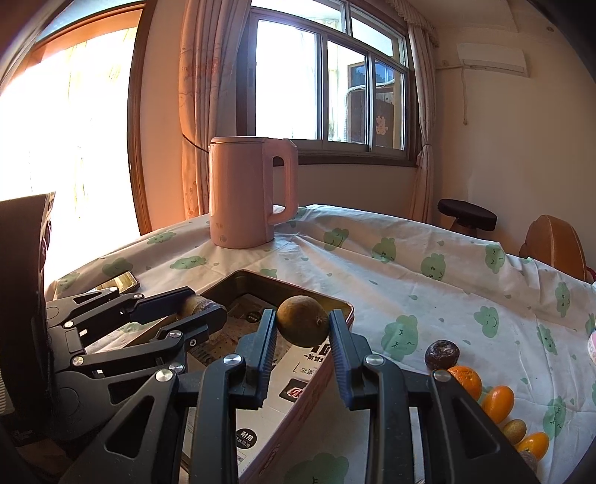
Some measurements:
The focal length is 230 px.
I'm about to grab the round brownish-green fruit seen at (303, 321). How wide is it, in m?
Around 0.026 m across.
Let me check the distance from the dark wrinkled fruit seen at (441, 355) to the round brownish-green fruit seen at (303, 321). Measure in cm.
It comes to 16.6 cm.
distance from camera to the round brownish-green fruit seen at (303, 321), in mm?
Maybe 107 mm.
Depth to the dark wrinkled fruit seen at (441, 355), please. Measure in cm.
It's roughly 17.6 cm from the lens.
